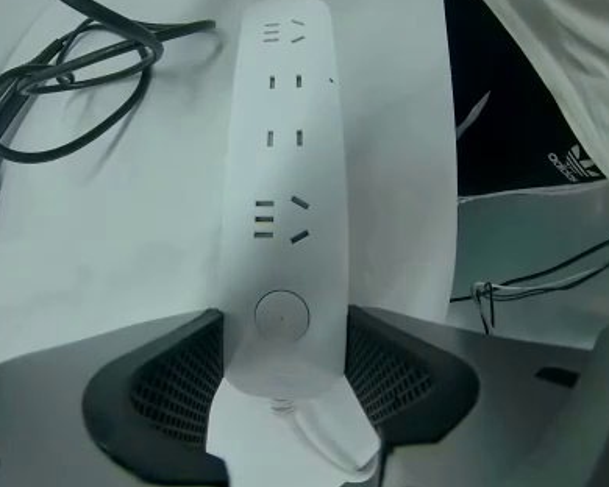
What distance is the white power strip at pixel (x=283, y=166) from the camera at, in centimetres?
9

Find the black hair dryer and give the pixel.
no black hair dryer visible

